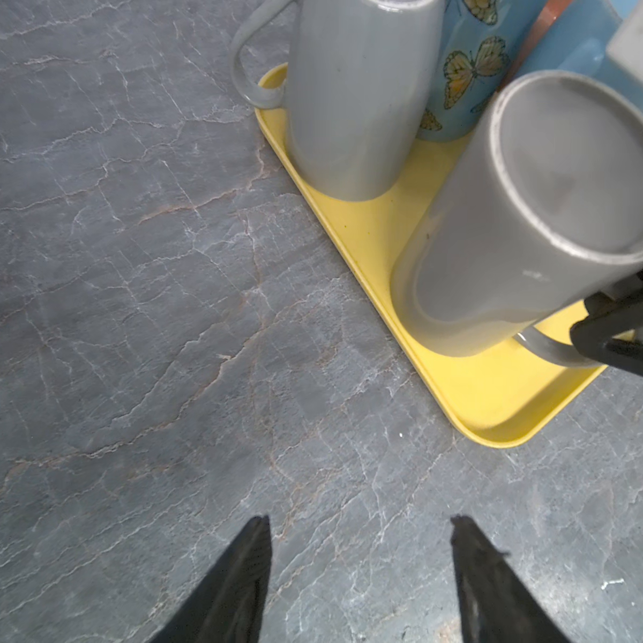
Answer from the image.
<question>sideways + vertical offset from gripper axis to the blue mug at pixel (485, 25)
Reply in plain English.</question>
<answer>In gripper coordinates, pointing the fingers straight at the blue mug at pixel (485, 25) calls for a shift of 0.067 meters right and 0.135 meters up.</answer>
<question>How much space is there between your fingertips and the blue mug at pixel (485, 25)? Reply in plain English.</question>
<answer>Around 0.227 meters to the blue mug at pixel (485, 25).</answer>
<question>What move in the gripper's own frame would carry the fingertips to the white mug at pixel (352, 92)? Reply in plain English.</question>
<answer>0.002 meters left, 0.104 meters up and 0.135 meters forward.</answer>
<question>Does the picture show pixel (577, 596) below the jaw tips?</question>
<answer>Yes.</answer>
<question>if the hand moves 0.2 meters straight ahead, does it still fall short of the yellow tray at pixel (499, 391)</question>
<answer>no</answer>
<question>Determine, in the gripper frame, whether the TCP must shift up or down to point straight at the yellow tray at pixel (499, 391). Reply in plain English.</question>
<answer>In the gripper's own frame, pointing straight at the yellow tray at pixel (499, 391) requires the gripper to move down.</answer>
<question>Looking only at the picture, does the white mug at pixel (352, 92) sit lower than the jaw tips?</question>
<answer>No.</answer>
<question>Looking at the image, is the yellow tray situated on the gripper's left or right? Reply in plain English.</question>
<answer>Right, judging by the image.</answer>
